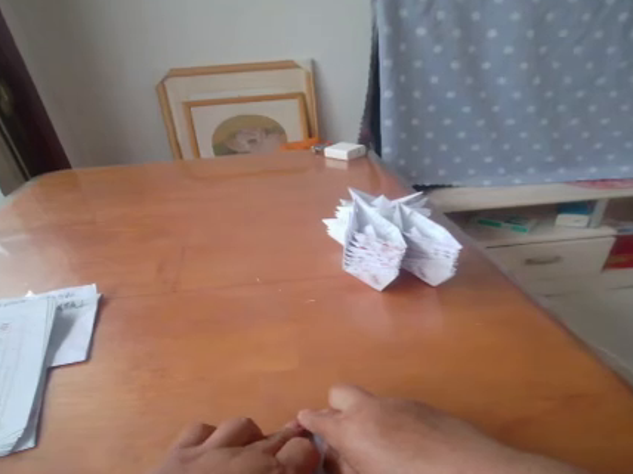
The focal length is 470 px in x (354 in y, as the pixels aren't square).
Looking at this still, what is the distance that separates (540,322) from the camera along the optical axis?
0.472 meters

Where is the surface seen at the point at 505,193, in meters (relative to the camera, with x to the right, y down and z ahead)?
(0.605, -0.183, 1.568)

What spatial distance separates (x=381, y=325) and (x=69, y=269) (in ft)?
1.500

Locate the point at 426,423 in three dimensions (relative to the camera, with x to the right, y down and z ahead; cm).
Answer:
(6.3, 14.3, 26.8)

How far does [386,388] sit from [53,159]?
1352mm

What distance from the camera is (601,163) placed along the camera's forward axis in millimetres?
1626

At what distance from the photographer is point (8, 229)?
818 mm

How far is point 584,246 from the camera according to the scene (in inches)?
60.99

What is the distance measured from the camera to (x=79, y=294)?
54.2 cm

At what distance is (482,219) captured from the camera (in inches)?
64.47

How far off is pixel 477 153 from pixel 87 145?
1.244m

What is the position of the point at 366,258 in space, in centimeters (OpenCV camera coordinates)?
(5.4, 3.3, 52.0)

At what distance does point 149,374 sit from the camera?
0.420 meters

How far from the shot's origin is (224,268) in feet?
2.022

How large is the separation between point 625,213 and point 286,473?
2115 millimetres

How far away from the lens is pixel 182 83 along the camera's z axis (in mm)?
1503
